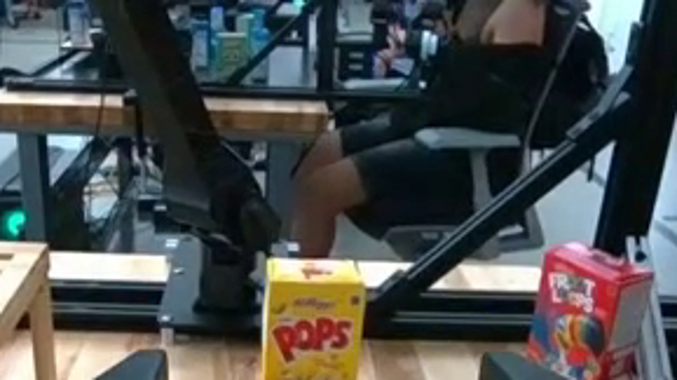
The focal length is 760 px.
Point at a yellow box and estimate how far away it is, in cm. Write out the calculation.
Location: (315, 338)
Opposite edges: (264, 337), (362, 342)
Span in the image = sqrt((362 - 264)**2 + (342 - 337)**2) = 98 px
Real span ~ 7.5 cm
Distance from the camera = focal length * real span / span in the image = 760 * 7.5 / 98 = 58.2 cm
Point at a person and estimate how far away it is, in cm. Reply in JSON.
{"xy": [483, 38], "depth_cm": 175.7}
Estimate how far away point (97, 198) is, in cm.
244.9
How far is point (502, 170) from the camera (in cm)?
184.1
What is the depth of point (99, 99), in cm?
169.6
